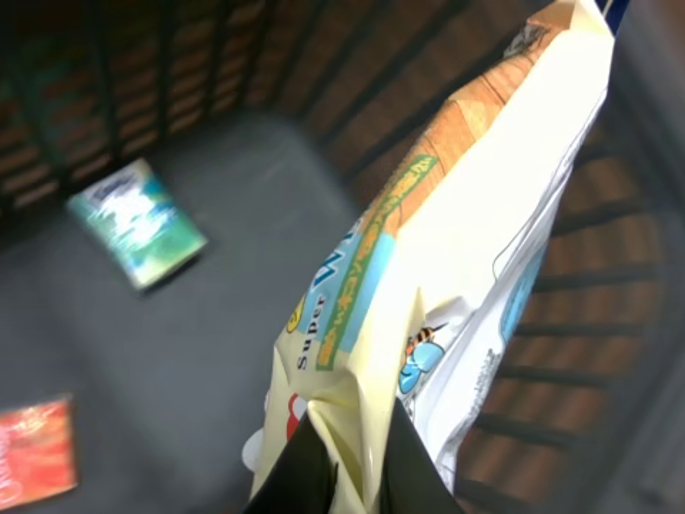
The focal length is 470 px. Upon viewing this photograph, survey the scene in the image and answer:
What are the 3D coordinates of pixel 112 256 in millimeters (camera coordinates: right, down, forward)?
(-159, 0, 324)

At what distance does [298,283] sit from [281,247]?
0.103 feet

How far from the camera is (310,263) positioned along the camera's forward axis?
37.8cm

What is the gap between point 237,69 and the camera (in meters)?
0.334

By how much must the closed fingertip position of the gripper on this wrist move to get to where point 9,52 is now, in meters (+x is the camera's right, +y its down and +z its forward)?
(-0.150, -0.125, 0.113)

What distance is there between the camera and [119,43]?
0.801 ft

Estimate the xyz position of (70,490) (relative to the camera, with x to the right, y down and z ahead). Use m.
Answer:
(-0.167, 0.143, 0.287)

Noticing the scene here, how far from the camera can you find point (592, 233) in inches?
10.45

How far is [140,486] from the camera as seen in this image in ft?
0.995

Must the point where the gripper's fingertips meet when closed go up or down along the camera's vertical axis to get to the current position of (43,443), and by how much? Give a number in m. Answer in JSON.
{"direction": "down", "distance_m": 0.073}

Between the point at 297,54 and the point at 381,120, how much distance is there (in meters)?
0.078

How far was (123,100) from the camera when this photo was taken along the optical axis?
0.283 metres

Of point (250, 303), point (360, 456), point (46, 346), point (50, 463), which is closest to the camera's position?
point (360, 456)

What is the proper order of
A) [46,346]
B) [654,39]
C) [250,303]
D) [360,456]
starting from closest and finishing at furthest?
[360,456] → [654,39] → [46,346] → [250,303]

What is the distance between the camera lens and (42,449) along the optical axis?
0.268 meters

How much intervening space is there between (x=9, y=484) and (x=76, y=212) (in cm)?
16.8

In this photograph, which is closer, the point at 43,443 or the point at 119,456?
the point at 43,443

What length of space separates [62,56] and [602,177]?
0.949ft

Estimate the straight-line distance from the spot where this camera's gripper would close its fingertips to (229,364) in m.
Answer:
0.262

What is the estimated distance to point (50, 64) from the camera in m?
0.228

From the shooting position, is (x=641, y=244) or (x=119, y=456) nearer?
(x=641, y=244)

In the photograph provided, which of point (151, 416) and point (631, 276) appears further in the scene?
point (151, 416)

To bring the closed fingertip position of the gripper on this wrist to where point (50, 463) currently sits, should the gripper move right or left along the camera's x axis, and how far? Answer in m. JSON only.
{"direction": "left", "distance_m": 0.170}

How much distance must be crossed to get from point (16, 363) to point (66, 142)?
140 millimetres

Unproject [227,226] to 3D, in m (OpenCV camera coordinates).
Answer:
(-0.088, -0.023, 0.359)

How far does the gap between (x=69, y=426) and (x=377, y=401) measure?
0.963 feet

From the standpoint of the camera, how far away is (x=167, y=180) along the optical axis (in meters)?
0.348
